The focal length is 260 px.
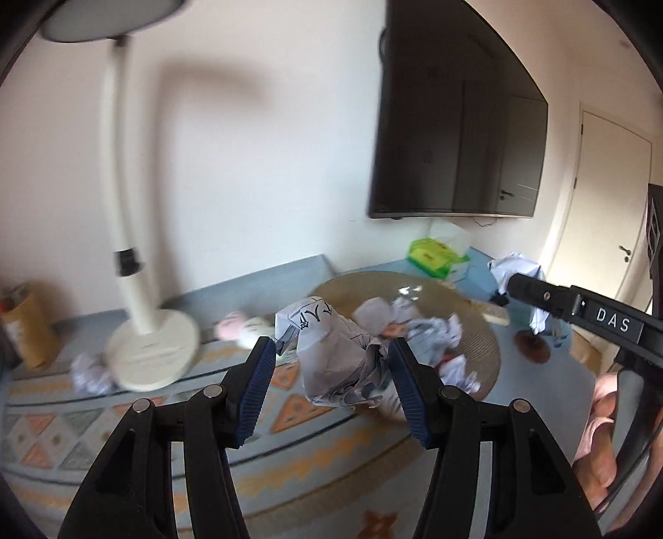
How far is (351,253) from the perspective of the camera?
1.782ft

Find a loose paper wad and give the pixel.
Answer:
(89,373)

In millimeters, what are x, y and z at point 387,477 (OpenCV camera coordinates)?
(59, 202, 193)

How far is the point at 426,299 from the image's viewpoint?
0.378m

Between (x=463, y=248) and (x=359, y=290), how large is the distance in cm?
32.6

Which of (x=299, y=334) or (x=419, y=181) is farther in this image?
(x=419, y=181)

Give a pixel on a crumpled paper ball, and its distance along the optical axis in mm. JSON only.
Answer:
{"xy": [331, 357], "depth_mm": 100}

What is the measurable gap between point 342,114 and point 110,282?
488 millimetres

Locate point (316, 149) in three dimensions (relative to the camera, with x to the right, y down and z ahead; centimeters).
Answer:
(-2.1, -21.4, 39.3)

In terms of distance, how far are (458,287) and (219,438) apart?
592mm

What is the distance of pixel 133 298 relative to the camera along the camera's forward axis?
271 mm

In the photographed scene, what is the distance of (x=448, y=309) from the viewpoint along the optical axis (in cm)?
36.0

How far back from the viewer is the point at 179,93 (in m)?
0.240

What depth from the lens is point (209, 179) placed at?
1.088ft

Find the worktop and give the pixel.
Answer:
[539, 386]

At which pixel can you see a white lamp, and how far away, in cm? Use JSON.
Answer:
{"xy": [141, 290], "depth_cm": 27.7}

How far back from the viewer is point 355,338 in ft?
0.358

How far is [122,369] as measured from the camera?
0.238 m

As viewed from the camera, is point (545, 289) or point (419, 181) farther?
point (419, 181)

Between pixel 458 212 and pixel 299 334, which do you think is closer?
pixel 299 334

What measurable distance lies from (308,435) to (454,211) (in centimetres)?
50.2
